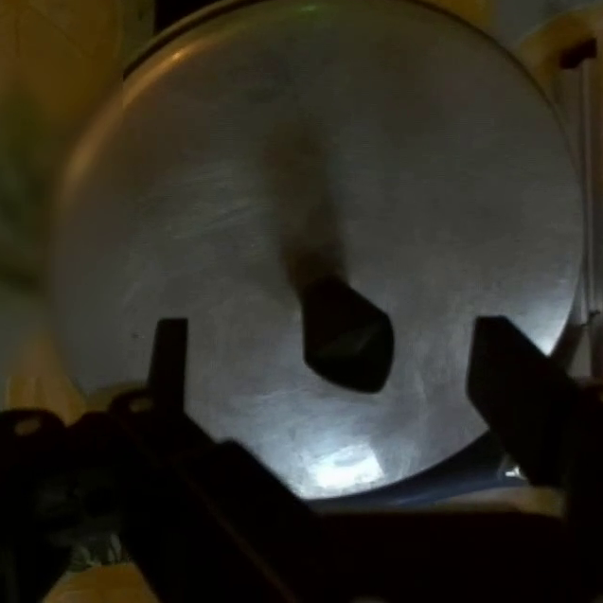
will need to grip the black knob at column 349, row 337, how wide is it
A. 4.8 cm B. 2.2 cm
B
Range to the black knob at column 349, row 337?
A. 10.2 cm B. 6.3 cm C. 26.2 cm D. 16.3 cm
D
